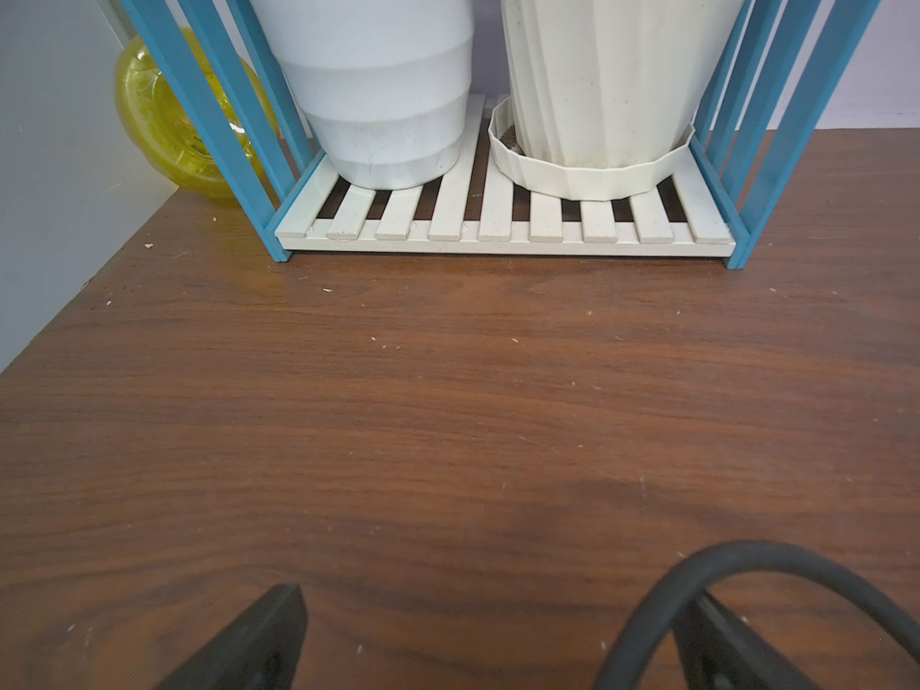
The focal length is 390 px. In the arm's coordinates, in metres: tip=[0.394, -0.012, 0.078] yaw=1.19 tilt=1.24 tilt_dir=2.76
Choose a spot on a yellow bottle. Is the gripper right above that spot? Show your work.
Yellow bottle: pixel (170, 119)
Spot straight below the gripper: (488, 643)
Gap right in the image ≈ -0.218 m
Gap up in the image ≈ 0.277 m
Image right, in the arm's axes = (cos(yaw), sin(yaw)) = (cos(1.19), sin(1.19)) = (0.372, 0.928)
Image up, in the arm's axes = (-sin(yaw), cos(yaw)) = (-0.928, 0.372)
Move = gap right · image right + gap up · image up = -0.218 · (0.372, 0.928) + 0.277 · (-0.928, 0.372) = (-0.338, -0.099) m
New position = tip + move = (0.394, -0.012) + (-0.338, -0.099) = (0.056, -0.111) m
Length of the move = √((-0.338)² + (-0.099)²) = 0.352 m
Lined up (within 0.02 m)? 0.352 ≥ 0.02, so no
